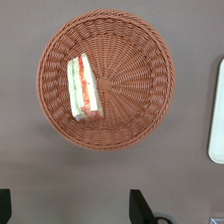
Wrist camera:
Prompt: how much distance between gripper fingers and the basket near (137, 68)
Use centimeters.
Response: From the end effector fingertips to the basket near (137, 68) it is 36.3 cm.

